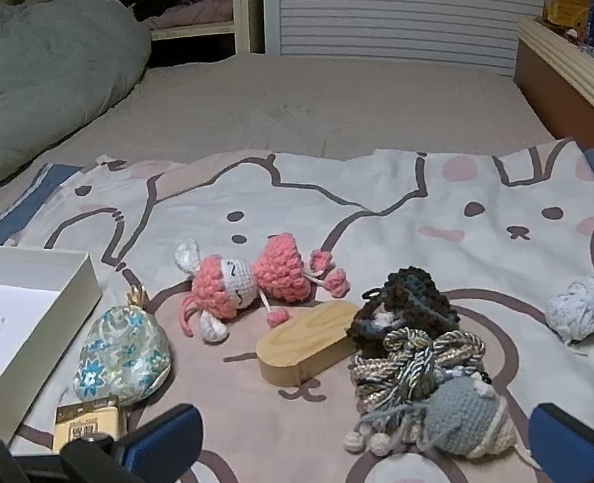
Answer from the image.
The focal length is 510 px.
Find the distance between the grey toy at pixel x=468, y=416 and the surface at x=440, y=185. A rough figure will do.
Around 359 millimeters, point to point.
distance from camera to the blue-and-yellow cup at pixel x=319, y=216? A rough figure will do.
I can't spot any blue-and-yellow cup.
